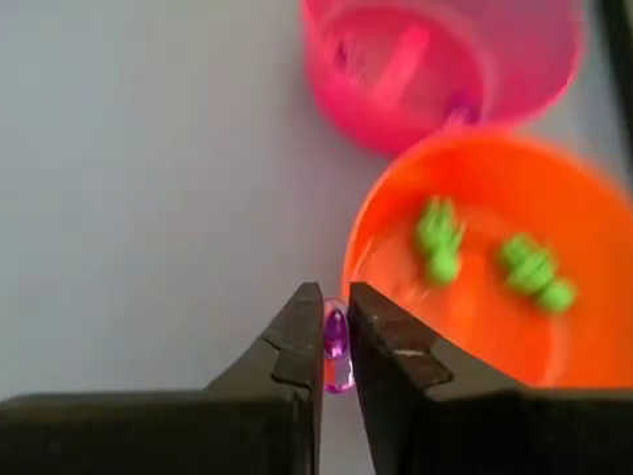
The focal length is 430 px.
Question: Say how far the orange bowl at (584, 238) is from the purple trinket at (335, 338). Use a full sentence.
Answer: The orange bowl at (584, 238) and the purple trinket at (335, 338) sit about 0.126m from each other.

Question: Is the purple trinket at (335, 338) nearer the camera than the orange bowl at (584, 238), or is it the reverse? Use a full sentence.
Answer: For the purple trinket at (335, 338) versus the orange bowl at (584, 238), closer to the camera is the purple trinket.

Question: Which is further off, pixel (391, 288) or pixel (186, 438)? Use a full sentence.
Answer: Given pixel (391, 288) and pixel (186, 438), the farther one from the lens is pixel (391, 288).

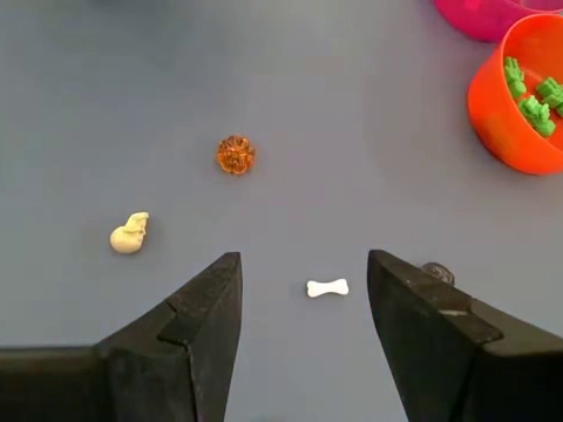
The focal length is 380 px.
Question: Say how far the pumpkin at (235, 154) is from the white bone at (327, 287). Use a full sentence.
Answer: The pumpkin at (235, 154) and the white bone at (327, 287) sit about 0.096m from each other.

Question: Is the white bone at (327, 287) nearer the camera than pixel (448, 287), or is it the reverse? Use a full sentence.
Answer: For the white bone at (327, 287) versus pixel (448, 287), closer to the camera is pixel (448, 287).

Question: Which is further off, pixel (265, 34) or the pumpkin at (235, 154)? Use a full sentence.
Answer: Given pixel (265, 34) and the pumpkin at (235, 154), the farther one from the lens is pixel (265, 34).

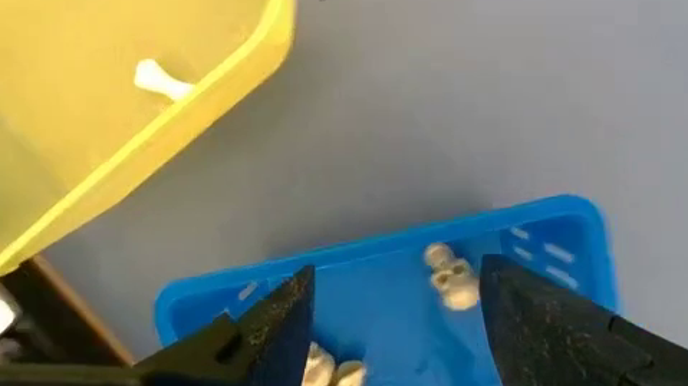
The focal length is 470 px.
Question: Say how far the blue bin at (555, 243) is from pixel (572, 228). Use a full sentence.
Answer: The blue bin at (555, 243) and pixel (572, 228) sit about 0.011m from each other.

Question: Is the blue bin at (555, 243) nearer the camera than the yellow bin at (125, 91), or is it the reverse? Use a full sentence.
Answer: For the blue bin at (555, 243) versus the yellow bin at (125, 91), closer to the camera is the blue bin.

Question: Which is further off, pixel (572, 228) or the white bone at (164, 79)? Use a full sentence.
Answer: Given pixel (572, 228) and the white bone at (164, 79), the farther one from the lens is the white bone at (164, 79).

